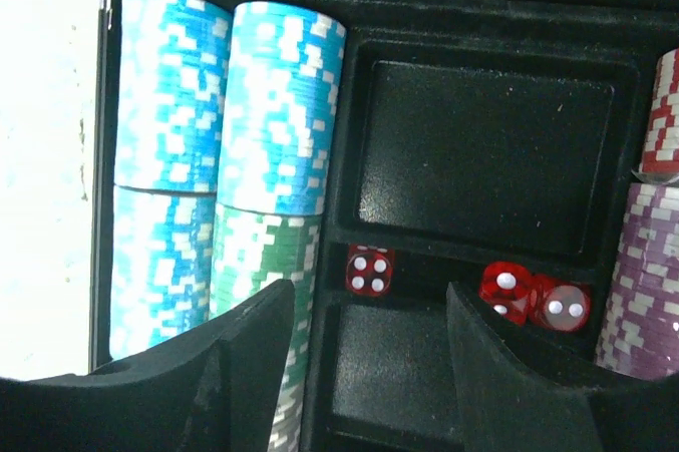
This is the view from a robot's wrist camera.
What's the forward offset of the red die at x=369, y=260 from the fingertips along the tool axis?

approx. 0.017 m

